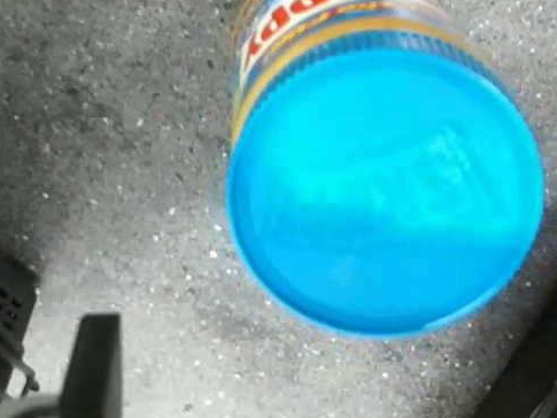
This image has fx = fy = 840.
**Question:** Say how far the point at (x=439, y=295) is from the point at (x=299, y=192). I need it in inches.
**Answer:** 1.6in.

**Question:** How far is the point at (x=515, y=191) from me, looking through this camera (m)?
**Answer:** 0.184m.

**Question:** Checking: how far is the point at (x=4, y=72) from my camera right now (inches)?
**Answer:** 12.3in.

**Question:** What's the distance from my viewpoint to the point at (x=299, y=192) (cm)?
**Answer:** 18.6cm.

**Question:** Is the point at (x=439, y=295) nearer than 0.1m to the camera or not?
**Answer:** No.

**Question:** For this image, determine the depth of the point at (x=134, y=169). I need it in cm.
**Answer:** 33.4cm.

